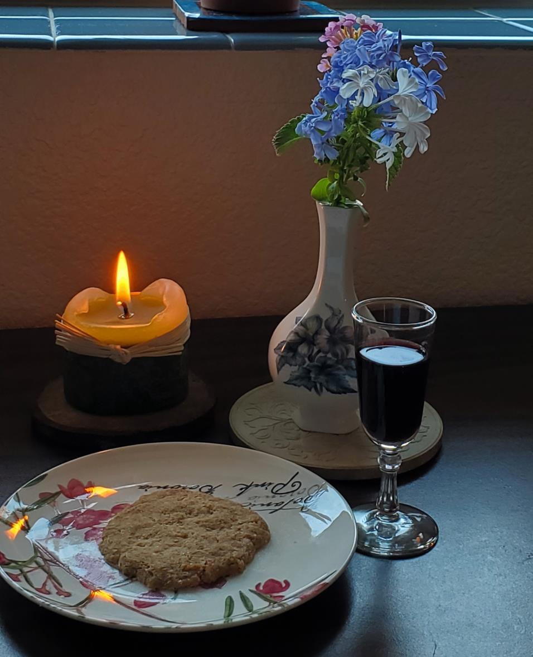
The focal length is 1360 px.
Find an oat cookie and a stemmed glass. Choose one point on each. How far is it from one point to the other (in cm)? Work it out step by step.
Oat cookie: at (182, 539), depth ≈ 72.5 cm
Stemmed glass: at (393, 416), depth ≈ 75.9 cm
Gap in the image plane ≈ 13.2 cm
Depth gap = 75.9 − 72.5 = 3.4 cm
Distance = √(gap in the image plane² + depth gap²) = √(13.2² + 3.4²) = 13.6 cm
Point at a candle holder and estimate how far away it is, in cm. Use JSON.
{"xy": [123, 392], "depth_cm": 86.0}
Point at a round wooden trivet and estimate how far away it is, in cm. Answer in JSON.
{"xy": [318, 448], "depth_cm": 84.7}
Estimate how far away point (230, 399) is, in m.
0.92
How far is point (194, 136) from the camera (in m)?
1.00
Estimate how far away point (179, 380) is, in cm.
87.7
